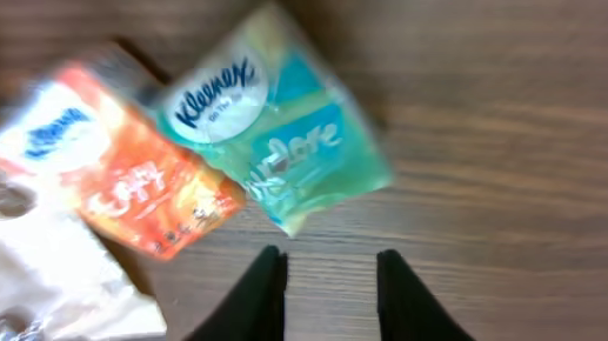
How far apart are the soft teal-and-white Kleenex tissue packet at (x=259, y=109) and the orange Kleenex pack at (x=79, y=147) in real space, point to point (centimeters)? Roughly 6.7 cm
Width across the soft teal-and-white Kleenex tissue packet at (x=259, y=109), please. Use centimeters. Roughly 6.5 cm
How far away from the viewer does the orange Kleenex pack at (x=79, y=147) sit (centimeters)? Roughly 13.0 cm
